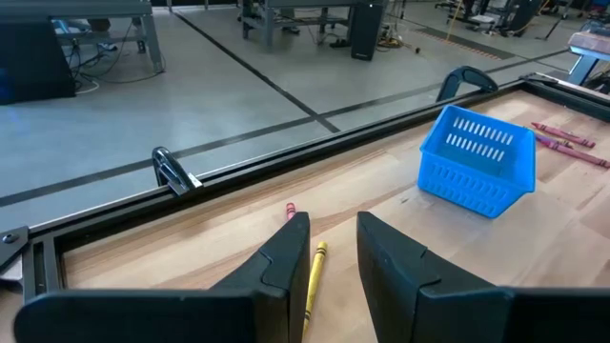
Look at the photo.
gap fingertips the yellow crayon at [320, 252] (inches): 7
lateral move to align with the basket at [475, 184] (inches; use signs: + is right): +6
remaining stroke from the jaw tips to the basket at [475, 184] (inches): 8
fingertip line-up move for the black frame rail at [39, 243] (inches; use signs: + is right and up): (-9, -3)
